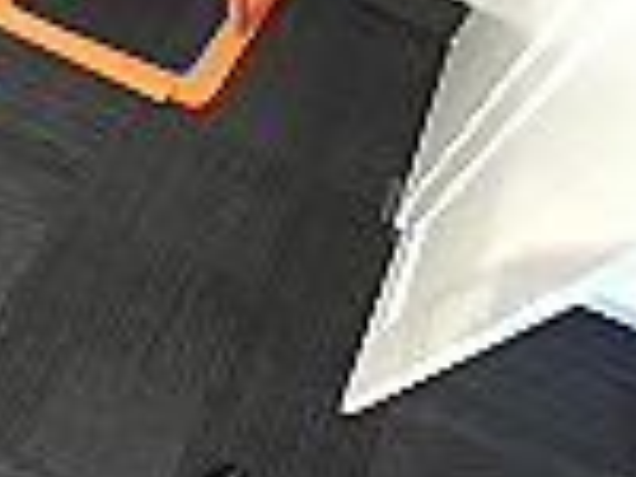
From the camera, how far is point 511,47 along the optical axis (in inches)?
30.48

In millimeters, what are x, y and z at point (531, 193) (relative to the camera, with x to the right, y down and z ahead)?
(209, -44, 560)

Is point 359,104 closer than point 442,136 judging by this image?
No

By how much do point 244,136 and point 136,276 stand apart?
13.19 inches

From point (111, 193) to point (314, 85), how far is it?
460mm

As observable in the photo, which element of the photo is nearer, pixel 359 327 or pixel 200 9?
pixel 359 327

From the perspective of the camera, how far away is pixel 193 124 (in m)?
1.06

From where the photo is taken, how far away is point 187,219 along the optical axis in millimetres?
978

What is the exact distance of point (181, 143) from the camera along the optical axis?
40.73 inches

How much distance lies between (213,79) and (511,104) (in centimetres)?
60.6

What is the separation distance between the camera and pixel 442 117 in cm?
105.4

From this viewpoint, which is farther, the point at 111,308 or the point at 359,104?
the point at 359,104

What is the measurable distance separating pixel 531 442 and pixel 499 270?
0.55 metres

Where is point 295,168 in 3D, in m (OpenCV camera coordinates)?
(-0.041, -0.131, 1.072)

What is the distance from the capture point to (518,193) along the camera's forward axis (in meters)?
0.59

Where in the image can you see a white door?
(556,206)

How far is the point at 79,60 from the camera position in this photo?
104.5 cm

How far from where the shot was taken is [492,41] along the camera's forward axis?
910mm
